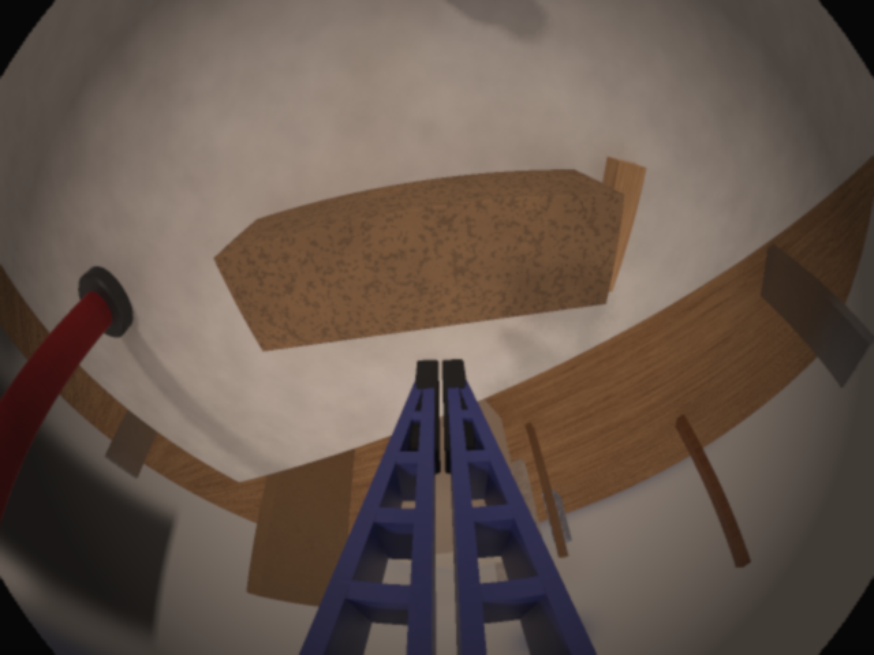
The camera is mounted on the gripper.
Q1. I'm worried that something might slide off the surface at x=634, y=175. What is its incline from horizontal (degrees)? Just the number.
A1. 0

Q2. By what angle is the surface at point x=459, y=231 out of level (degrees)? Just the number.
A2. 0

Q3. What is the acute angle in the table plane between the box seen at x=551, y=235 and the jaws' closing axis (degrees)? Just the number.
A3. 6

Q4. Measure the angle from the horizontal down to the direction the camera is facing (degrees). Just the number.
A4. 51

